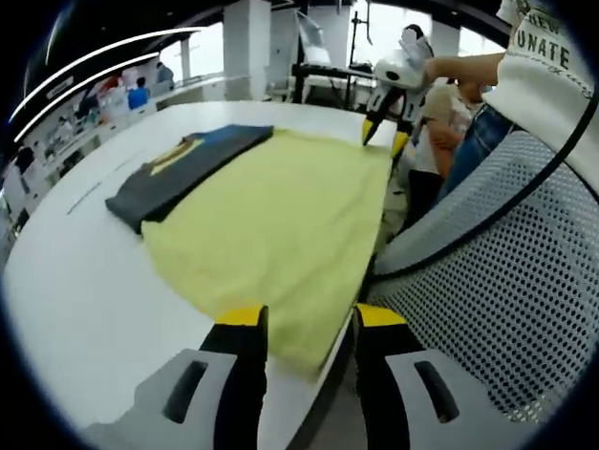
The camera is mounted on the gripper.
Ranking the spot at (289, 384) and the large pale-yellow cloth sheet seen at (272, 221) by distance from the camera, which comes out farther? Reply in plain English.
In this photo, of the spot at (289, 384) and the large pale-yellow cloth sheet seen at (272, 221), the more distant one is the large pale-yellow cloth sheet seen at (272, 221).
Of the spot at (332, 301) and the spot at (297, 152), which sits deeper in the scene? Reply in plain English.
As for the spot at (332, 301) and the spot at (297, 152), the farther away is the spot at (297, 152).
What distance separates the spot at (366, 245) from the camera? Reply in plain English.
The z-distance from the camera to the spot at (366, 245) is 7.4in.
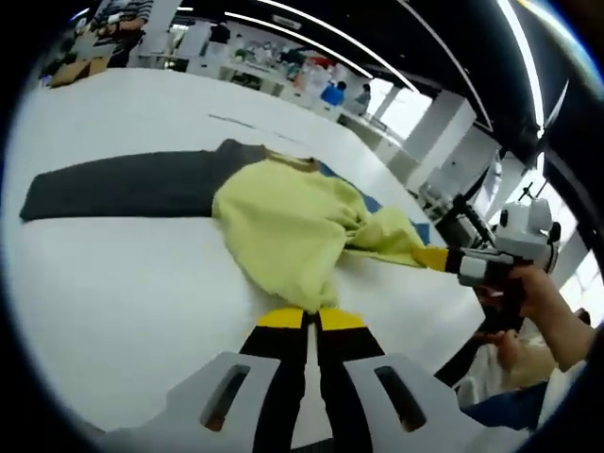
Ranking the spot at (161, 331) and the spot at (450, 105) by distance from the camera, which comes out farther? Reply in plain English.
In this photo, of the spot at (161, 331) and the spot at (450, 105), the more distant one is the spot at (450, 105).
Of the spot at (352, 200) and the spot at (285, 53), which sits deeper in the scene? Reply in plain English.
As for the spot at (352, 200) and the spot at (285, 53), the farther away is the spot at (285, 53).
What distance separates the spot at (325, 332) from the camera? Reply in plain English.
The z-distance from the camera to the spot at (325, 332) is 3.2in.
